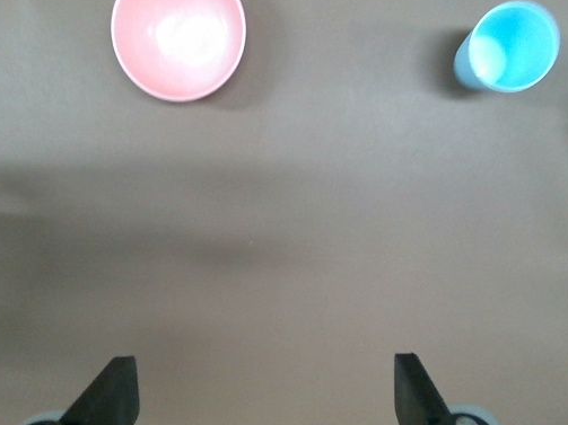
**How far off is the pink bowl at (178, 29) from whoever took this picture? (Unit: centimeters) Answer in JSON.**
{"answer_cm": 46.4}

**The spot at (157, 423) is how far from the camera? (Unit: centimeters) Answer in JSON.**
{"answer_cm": 56.6}

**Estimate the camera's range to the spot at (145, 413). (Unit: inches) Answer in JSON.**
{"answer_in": 22.2}

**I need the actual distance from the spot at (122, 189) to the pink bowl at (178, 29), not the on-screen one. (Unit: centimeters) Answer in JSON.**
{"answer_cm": 19.3}

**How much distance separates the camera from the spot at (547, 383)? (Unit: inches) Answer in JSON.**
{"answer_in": 20.2}

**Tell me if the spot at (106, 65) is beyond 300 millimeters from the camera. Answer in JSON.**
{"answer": true}

